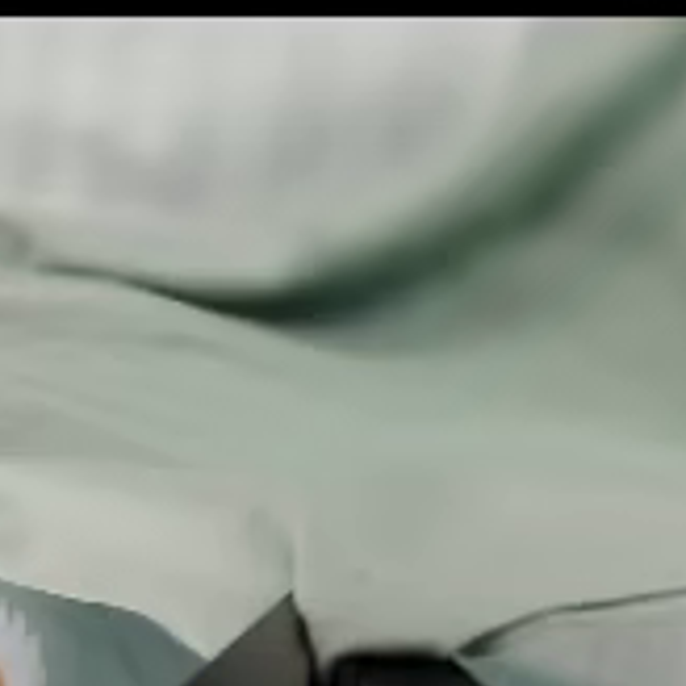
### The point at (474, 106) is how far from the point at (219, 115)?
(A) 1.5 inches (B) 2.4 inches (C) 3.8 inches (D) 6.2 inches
D

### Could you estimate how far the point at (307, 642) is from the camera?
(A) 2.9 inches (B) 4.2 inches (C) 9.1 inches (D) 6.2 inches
D

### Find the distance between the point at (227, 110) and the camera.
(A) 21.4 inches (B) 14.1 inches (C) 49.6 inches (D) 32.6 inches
A

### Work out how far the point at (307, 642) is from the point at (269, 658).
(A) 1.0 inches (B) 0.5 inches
B

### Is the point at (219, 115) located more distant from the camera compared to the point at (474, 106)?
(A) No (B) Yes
B

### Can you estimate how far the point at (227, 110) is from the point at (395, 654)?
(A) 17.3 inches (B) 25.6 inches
A

